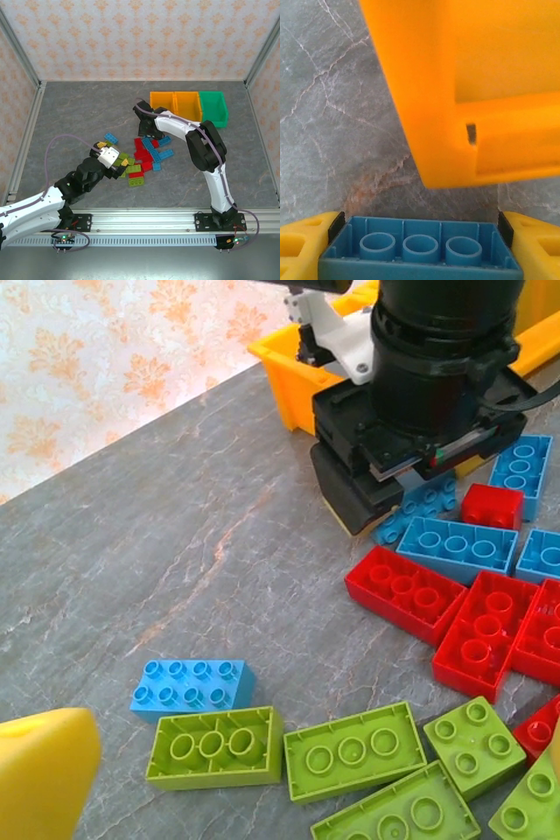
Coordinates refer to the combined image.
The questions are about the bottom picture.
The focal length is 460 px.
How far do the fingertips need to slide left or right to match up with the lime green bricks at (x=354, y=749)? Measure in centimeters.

1.4 cm to the right.

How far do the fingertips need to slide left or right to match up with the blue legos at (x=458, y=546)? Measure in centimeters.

8.0 cm to the right.

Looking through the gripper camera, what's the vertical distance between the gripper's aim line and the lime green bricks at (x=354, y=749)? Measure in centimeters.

10.4 cm down.

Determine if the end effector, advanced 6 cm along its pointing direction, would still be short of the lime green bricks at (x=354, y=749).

Yes.

